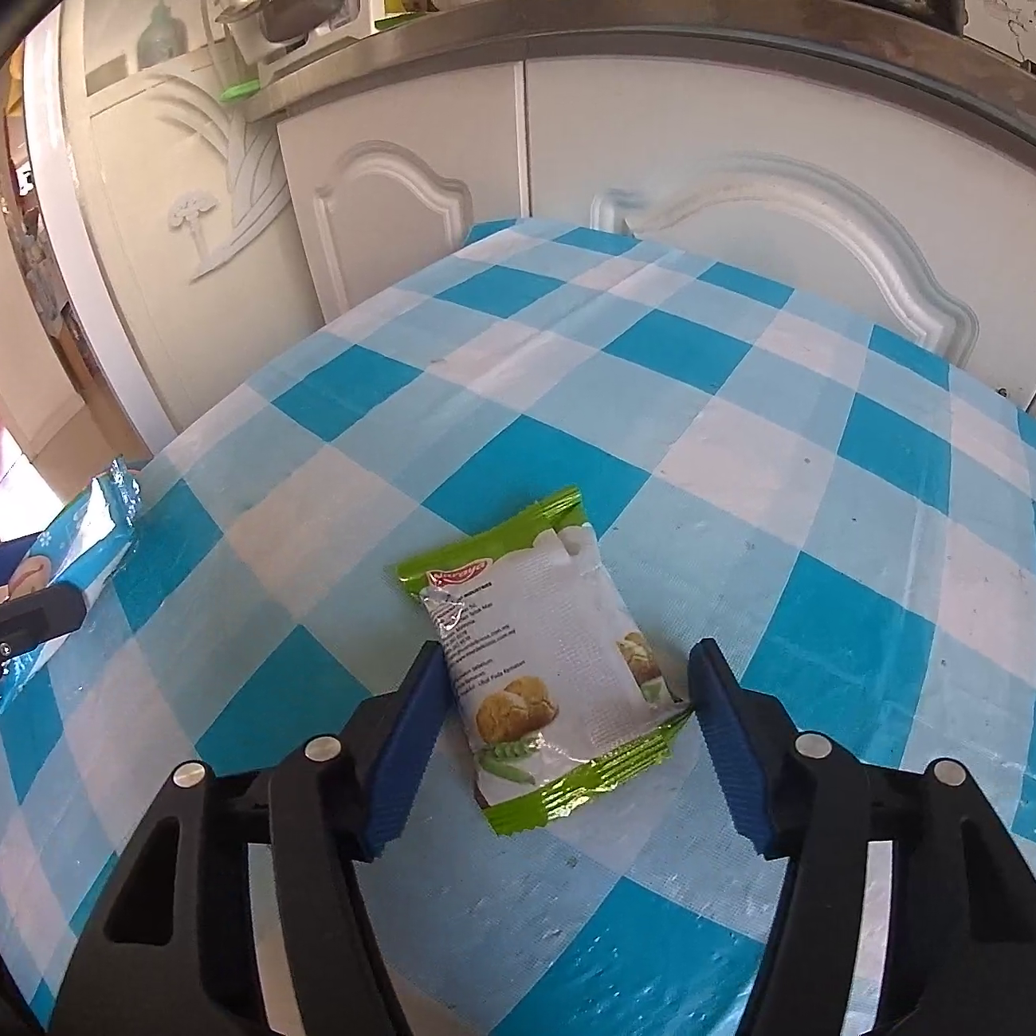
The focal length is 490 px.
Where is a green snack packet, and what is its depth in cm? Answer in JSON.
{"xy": [570, 706], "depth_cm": 10.2}
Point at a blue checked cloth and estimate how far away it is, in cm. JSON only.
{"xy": [892, 551], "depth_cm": 14.9}
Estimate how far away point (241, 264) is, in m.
0.519
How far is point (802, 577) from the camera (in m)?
0.143
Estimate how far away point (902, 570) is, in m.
0.144
